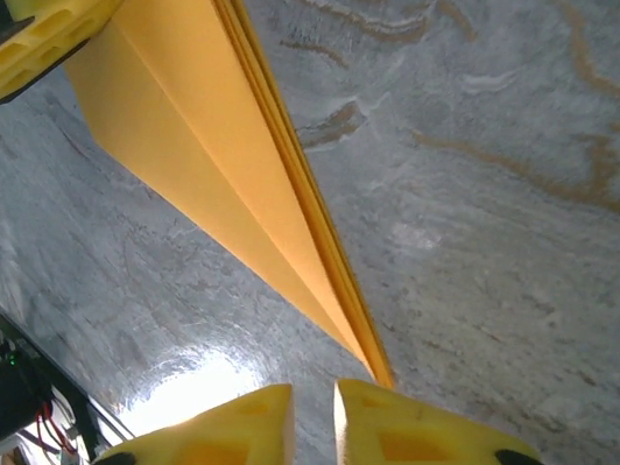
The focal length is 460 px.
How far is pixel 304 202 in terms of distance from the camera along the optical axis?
0.352 feet

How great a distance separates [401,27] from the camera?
0.08 metres

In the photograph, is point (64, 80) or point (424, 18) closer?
point (424, 18)

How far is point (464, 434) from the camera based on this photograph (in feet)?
0.22

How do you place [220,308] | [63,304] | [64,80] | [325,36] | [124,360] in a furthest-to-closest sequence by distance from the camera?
[63,304], [124,360], [64,80], [220,308], [325,36]

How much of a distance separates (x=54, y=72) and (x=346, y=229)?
14.8cm

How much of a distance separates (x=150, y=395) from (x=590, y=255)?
21.8cm

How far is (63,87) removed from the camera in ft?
0.58

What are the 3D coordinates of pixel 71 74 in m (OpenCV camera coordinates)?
(-0.087, -0.058, 0.165)

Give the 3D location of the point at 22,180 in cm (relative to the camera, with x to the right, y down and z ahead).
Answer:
(-16.1, -2.9, 25.3)

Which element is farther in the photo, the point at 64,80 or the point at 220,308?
the point at 64,80

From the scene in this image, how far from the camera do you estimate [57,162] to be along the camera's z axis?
208mm

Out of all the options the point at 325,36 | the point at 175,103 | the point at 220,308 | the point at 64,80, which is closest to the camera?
the point at 325,36

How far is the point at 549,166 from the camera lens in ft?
0.23

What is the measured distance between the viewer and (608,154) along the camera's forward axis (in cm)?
6.4

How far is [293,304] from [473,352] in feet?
0.17

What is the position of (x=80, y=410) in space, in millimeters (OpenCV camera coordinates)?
(-172, 134, 340)

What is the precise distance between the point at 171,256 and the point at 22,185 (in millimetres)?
152

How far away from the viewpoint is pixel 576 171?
0.221 ft

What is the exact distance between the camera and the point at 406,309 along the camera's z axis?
99mm

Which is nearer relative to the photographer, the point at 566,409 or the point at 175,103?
the point at 566,409

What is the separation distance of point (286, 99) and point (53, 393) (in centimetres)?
37.0

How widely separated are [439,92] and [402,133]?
0.01 meters
